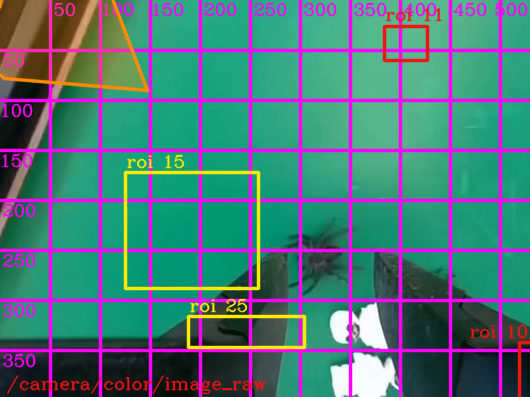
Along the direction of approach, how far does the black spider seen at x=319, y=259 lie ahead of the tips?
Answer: 3.8 centimetres along the approach axis.
